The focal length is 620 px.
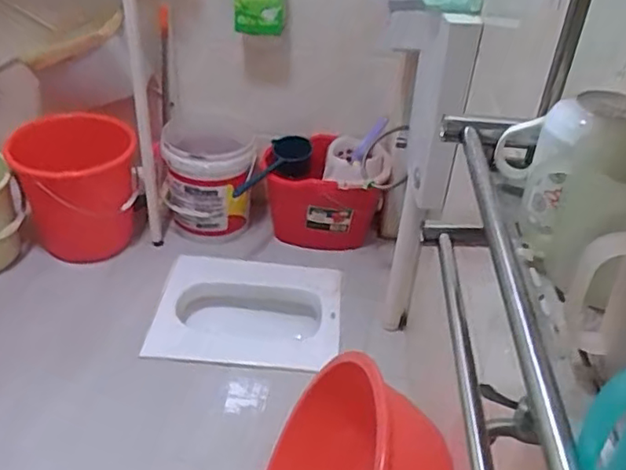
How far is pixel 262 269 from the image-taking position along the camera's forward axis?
192.5 centimetres

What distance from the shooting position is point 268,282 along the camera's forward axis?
1913 millimetres

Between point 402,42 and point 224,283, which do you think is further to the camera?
point 224,283

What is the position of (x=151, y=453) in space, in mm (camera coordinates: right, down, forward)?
(-484, 652, 1874)

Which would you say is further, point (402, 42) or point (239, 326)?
point (239, 326)

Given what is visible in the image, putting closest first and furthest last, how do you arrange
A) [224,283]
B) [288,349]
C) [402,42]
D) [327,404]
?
[327,404] < [402,42] < [288,349] < [224,283]

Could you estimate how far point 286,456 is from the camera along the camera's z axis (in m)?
1.285

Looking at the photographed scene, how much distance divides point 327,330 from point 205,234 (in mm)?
521

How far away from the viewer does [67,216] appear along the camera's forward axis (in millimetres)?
1743

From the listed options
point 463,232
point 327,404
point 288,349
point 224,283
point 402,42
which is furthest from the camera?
point 224,283

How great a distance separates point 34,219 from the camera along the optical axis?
1.849m

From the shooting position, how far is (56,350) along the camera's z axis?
1.979 metres

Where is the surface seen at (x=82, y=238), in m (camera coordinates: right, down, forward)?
(-0.657, 0.010, 1.796)

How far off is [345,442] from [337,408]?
0.079 m

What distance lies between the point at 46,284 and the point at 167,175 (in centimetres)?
54.7

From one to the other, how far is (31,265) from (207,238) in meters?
0.581

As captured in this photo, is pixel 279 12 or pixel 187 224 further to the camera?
pixel 187 224

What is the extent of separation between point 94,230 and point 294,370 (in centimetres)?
69.6

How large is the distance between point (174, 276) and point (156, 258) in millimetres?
87

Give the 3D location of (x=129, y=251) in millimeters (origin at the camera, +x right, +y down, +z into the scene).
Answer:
(-591, 52, 2028)

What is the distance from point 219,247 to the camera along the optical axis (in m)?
1.985

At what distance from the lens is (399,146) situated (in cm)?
188.1

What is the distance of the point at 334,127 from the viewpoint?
231.5 centimetres
